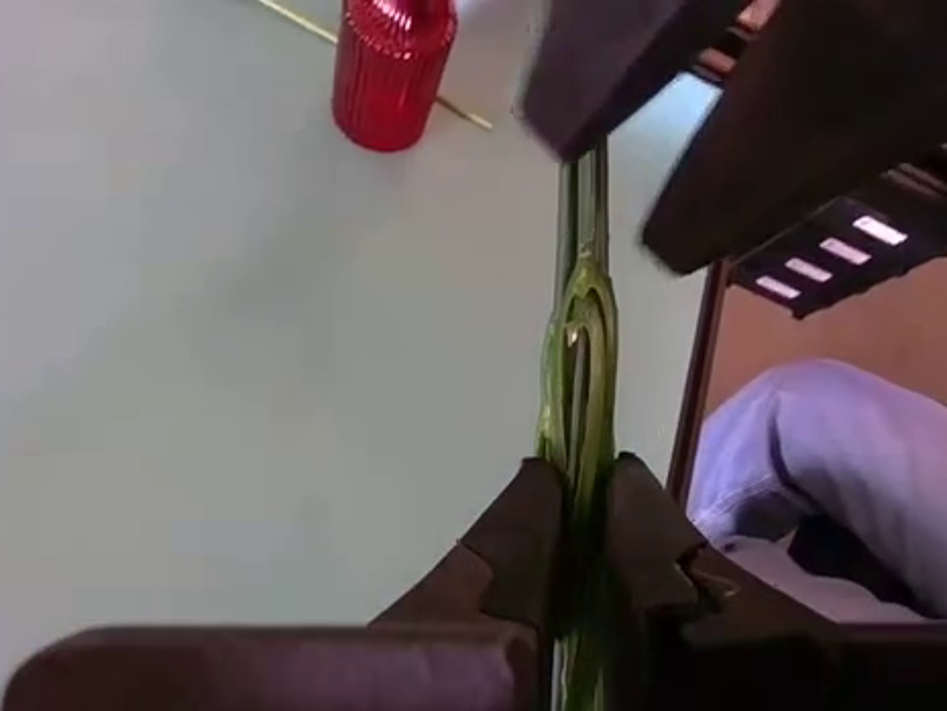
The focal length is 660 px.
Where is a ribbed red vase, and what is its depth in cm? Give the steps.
Location: (371, 68)
Edges: (337, 69), (440, 78)
Size in pixels = sqrt((440 - 337)^2 + (78 - 69)^2) = 103 px
Physical size ≈ 5.5 cm
Depth = focal length * physical size / size in pixels = 660 * 5.5 / 103 = 35.2 cm
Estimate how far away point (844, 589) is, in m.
0.590
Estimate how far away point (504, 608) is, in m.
0.060
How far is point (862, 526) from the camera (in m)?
0.720
